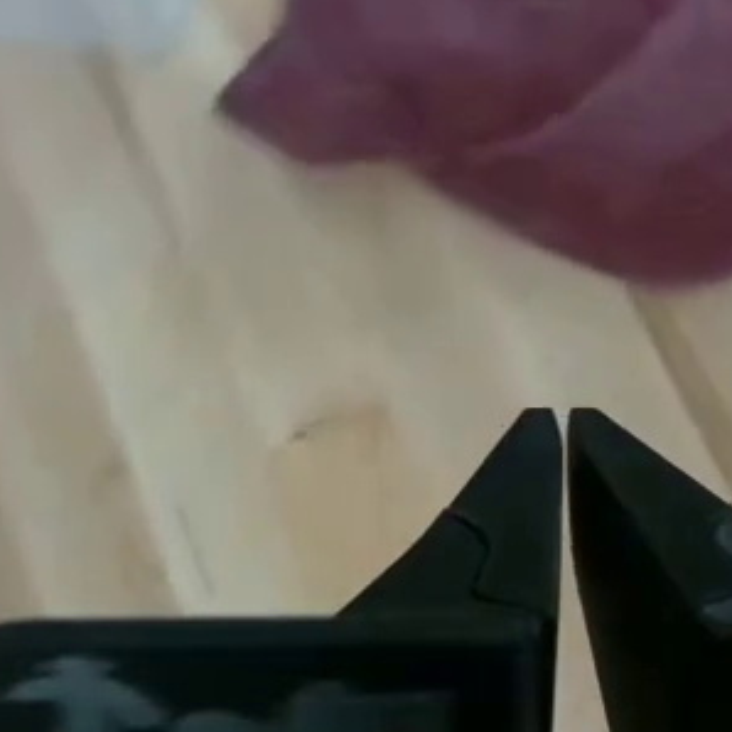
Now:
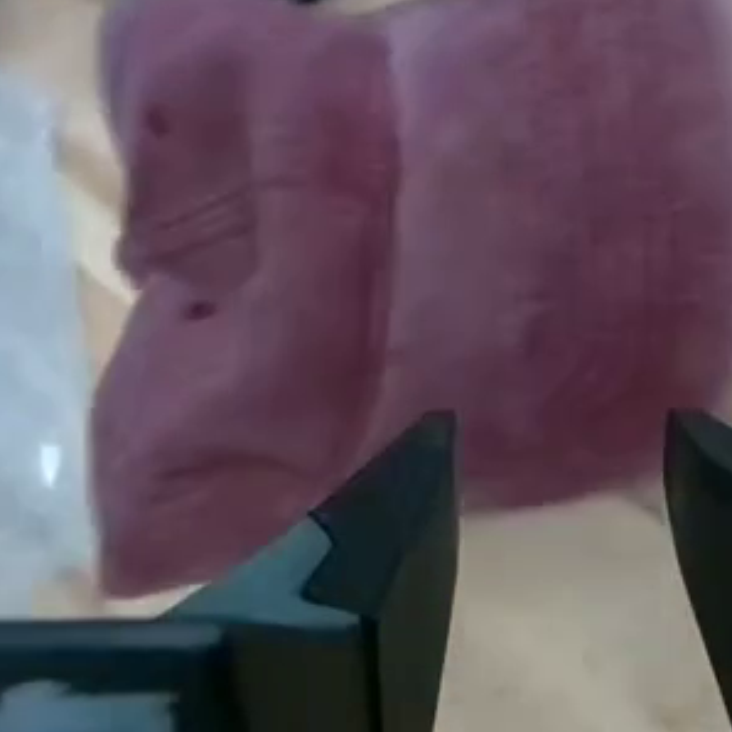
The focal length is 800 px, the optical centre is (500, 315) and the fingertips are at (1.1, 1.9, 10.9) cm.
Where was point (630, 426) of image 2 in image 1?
[676, 253]
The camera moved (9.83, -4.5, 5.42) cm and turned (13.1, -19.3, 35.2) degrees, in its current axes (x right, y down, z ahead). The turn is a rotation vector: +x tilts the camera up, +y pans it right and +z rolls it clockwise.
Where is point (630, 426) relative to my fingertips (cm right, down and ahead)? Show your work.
Match in image 1: (676, 253)
Lens distortion: small
With the camera's turn undone = (676, 253) rotated by (-13.1, 19.3, -35.2) degrees = (950, 240)
Parallax in x = 950 − 630 = 320 px
Pixels from centre = 950 − 500 = 450 px
Depth = (focal length × move right − pixels from centre × move ahead) / parallax = (800 × 9.83 − 450 × 5.42) / 320 = (7864 − 2439) / 320 = 5425 / 320 = 17.0 cm
Right of the camera = (x − centre x) × depth / focal length = (630 − 500) × 17.0 / 800 = 2.8 cm
Down from the camera = (y − centre y) × depth / focal length = (426 − 315) × 17.0 / 800 = 2.4 cm
From the fingertips = (right, down, depth) − fingertips = (2.8, 2.4, 17.0) − (1.1, 1.9, 10.9) = (1.7, 0.5, 6.1) cm
Is that point where the fingertips would close? no
